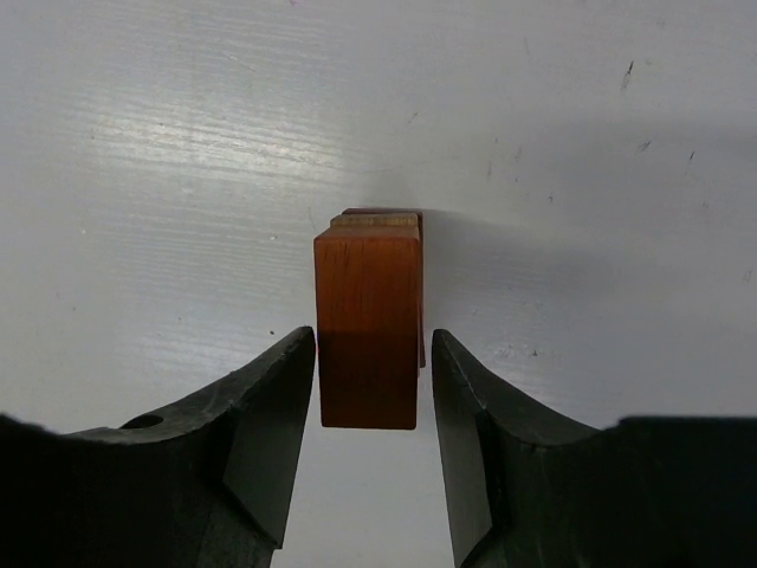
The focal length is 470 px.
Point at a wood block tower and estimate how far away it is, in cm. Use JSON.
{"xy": [369, 321], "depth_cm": 13.3}
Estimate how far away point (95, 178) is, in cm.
20.2
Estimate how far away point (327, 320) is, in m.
0.13
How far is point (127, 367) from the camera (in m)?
0.22
